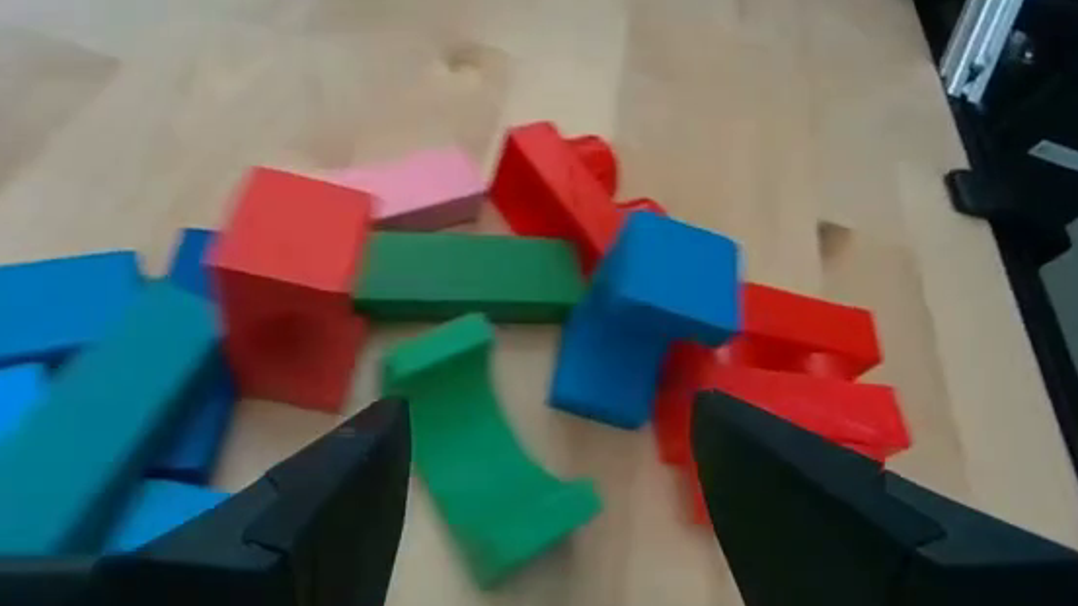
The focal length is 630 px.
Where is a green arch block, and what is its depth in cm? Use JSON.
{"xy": [511, 509], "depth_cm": 14.7}
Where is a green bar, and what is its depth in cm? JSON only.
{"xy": [437, 275], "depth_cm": 19.2}
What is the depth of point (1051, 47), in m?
0.42
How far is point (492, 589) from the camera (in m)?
0.16
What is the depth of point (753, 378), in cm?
17.3
